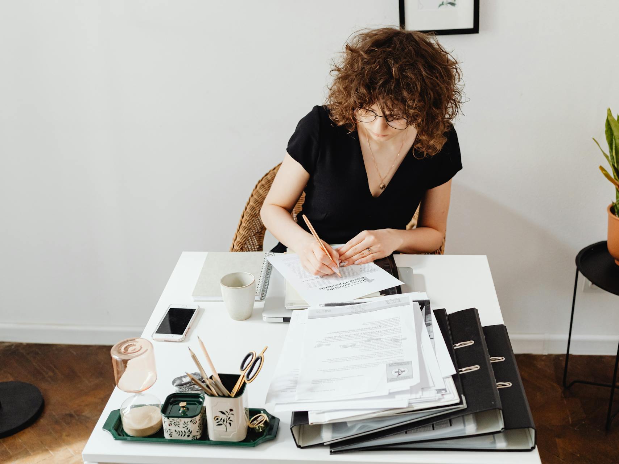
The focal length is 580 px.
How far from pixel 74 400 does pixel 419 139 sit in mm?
1745

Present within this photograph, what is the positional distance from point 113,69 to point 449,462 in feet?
6.35

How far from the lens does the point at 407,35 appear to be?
60.9 inches

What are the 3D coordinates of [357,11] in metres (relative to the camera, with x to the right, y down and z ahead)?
(0.18, -0.81, 2.11)

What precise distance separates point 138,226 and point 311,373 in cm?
167

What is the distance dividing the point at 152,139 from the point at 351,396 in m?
1.68

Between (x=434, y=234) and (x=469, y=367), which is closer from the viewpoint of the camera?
(x=469, y=367)

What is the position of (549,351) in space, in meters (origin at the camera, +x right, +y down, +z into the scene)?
(1.11, 0.55, 2.63)

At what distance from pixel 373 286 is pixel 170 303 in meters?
0.51

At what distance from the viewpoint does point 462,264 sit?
5.15ft

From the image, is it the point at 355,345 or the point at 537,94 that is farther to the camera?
the point at 537,94

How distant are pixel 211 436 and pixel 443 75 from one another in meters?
1.07

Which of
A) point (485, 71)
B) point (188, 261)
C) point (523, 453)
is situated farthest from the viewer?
point (485, 71)

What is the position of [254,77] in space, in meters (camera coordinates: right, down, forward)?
(-0.21, -0.60, 2.24)

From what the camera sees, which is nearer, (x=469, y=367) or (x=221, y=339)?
(x=469, y=367)

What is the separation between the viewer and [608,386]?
2.37 m

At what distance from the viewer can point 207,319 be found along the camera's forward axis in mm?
1380

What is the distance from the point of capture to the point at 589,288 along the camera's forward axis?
248 centimetres

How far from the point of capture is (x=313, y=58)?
220 cm

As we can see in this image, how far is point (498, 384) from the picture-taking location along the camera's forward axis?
3.49ft

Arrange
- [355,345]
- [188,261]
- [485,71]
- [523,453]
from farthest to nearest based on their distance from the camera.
[485,71]
[188,261]
[355,345]
[523,453]

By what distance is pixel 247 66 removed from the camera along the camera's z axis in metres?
2.23

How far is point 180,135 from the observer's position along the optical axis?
236 centimetres
